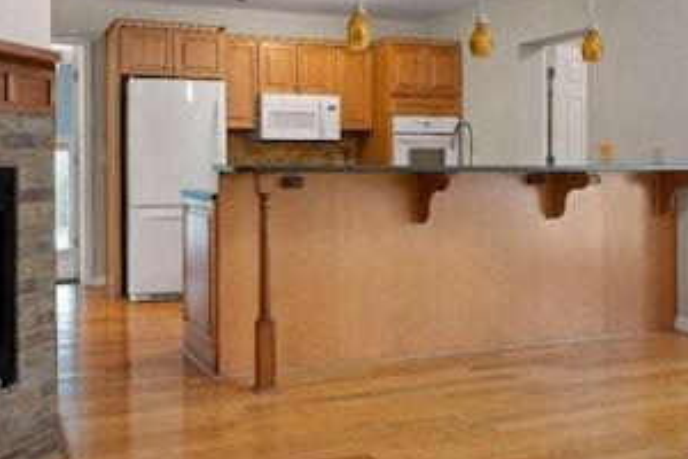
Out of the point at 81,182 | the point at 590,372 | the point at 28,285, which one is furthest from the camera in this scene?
the point at 81,182

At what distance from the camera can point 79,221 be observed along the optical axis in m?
5.98

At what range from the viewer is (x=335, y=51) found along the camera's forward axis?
6423 mm

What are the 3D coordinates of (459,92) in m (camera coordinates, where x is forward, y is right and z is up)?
(6.76, 1.04, 1.28)

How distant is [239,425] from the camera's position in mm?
2996

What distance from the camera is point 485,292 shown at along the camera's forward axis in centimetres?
431

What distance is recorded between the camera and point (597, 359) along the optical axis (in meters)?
4.19

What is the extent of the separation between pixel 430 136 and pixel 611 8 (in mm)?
1928

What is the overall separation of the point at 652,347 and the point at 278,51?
11.9ft

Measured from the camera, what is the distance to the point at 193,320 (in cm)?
396

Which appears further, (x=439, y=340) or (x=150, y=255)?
(x=150, y=255)

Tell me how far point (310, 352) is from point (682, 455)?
1691mm

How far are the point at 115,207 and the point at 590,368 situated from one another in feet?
11.6

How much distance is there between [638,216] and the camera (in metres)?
4.79

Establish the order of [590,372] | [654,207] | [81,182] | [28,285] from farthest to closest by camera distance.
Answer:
[81,182], [654,207], [590,372], [28,285]

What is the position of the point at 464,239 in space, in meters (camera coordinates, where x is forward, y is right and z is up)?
(4.22, 0.66, -0.04)

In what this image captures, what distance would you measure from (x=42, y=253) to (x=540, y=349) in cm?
286

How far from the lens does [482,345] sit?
14.2 ft

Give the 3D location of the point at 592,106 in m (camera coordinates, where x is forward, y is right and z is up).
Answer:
(5.43, 1.77, 0.91)

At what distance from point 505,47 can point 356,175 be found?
9.79 ft

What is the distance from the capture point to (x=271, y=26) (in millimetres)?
6399

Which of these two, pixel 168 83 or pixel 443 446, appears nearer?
pixel 443 446

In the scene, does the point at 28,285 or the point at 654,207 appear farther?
the point at 654,207
